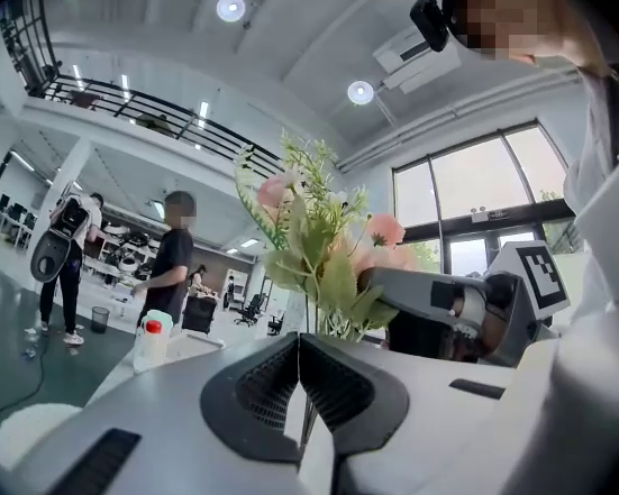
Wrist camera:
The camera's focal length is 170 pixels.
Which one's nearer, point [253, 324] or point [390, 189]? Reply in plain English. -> Pretty sure it's point [390, 189].
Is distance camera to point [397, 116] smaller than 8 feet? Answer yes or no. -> no
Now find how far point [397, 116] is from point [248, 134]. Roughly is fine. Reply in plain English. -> Roughly 12 feet in a straight line.
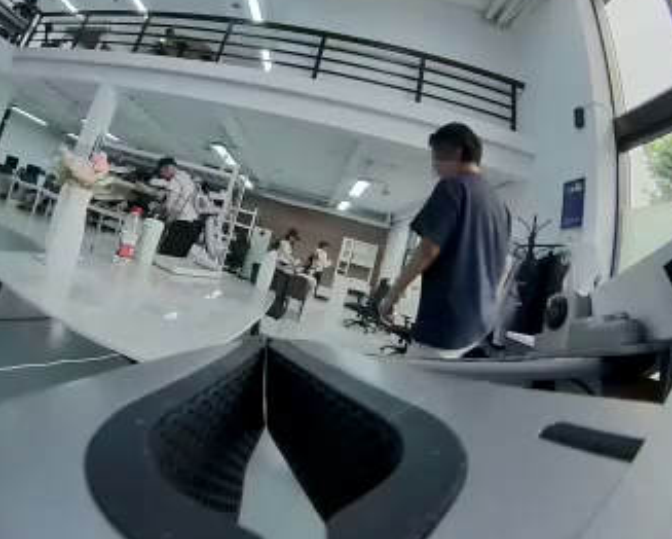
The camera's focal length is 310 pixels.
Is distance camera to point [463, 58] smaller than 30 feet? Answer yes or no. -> yes
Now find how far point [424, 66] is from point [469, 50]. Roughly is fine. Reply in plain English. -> Roughly 3 feet in a straight line.
